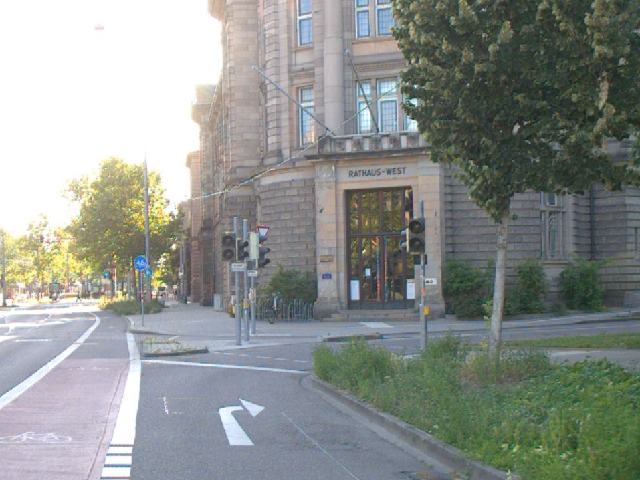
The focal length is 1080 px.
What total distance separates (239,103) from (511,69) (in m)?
42.5

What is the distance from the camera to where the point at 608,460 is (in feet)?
25.5

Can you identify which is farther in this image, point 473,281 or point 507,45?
point 473,281

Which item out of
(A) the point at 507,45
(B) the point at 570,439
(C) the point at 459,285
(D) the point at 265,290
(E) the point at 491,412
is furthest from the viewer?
(D) the point at 265,290

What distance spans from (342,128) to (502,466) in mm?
40580

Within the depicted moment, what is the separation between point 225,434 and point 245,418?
166cm

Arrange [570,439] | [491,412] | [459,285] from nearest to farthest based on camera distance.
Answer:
[570,439]
[491,412]
[459,285]

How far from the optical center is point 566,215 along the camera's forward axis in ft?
164

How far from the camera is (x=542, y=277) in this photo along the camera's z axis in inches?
1820

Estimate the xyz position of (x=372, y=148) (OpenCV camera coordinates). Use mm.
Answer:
(2274, -3756, 47322)

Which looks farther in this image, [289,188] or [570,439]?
[289,188]

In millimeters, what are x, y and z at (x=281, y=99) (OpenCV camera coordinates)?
(-1850, -6279, 51214)

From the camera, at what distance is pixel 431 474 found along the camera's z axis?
978cm

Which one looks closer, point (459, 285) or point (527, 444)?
point (527, 444)

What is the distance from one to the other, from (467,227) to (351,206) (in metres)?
5.18

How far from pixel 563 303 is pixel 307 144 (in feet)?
54.9

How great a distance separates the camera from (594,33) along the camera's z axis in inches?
581

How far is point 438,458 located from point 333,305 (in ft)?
121

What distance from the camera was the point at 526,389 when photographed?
555 inches

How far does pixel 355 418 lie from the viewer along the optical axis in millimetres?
13986

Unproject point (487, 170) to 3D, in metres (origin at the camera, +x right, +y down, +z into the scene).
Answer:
(2.45, -0.97, 16.12)

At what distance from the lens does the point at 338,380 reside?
17201 mm

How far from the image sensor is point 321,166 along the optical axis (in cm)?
4777
